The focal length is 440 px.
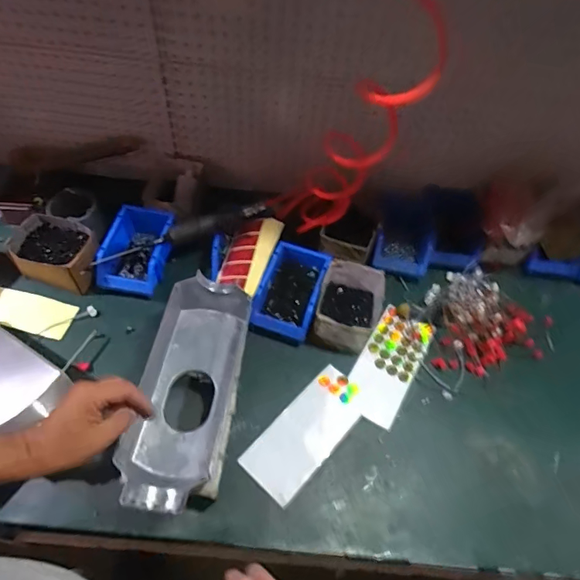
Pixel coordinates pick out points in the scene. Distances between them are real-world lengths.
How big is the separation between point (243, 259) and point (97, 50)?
0.46 metres

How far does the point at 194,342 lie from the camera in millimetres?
770

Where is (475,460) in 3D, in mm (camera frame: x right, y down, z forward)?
(320, 294, 751)

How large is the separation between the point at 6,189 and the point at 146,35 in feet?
1.75

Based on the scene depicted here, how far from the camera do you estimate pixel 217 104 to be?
0.90 m

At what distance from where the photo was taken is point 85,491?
2.271ft

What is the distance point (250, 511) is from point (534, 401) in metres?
0.56

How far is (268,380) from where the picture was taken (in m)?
0.80

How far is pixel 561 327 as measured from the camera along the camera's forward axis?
0.92 metres

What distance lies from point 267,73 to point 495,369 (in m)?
0.72

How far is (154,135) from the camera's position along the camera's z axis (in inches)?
37.67

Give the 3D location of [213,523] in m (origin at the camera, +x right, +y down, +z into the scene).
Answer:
(-0.117, 0.359, 0.669)

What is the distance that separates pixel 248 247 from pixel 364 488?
488mm

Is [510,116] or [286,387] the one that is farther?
[510,116]

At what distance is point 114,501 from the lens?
687 mm

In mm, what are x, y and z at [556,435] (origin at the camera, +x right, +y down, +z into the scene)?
(483, 264, 791)

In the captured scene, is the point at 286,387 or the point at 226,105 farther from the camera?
the point at 226,105

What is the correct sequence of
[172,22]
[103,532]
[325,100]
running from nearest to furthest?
[103,532] < [172,22] < [325,100]

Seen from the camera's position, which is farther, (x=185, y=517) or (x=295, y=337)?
(x=295, y=337)

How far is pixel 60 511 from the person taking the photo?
0.68 metres

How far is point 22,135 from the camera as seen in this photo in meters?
0.97

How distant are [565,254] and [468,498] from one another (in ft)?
1.86

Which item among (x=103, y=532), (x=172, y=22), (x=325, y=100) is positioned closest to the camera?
(x=103, y=532)
